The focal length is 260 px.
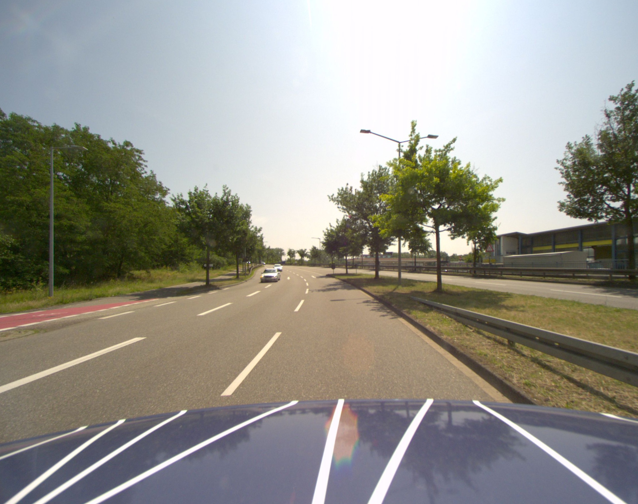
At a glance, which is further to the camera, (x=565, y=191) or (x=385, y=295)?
(x=565, y=191)

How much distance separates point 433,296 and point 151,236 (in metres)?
26.0

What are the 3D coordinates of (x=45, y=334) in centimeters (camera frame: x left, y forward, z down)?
(786, 827, 244)

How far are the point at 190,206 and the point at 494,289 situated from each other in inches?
874

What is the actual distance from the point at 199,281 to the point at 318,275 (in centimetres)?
1476

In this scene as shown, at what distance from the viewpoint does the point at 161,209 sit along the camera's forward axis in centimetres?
2975

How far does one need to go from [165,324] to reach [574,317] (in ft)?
38.6

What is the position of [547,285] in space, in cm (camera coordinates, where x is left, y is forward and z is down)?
(-1350, 1415, 198)

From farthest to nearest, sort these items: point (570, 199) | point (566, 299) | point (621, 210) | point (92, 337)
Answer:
point (570, 199)
point (621, 210)
point (566, 299)
point (92, 337)

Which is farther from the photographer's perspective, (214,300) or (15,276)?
(15,276)

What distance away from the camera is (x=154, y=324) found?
8.74 metres

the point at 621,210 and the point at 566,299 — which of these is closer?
the point at 566,299

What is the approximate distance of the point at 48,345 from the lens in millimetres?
6878

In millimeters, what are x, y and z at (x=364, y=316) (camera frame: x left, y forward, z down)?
(-1529, 8307, 2099)

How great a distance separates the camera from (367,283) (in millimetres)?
19551

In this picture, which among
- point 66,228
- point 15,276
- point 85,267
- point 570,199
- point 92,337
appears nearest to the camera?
point 92,337

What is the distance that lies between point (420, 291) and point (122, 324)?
12.6m

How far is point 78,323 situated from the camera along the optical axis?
9722mm

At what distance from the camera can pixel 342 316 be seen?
851 cm

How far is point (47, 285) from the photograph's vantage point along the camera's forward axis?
19.2 metres

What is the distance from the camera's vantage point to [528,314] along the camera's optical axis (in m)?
6.83

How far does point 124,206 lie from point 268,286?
14802 mm

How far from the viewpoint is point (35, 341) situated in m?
7.49
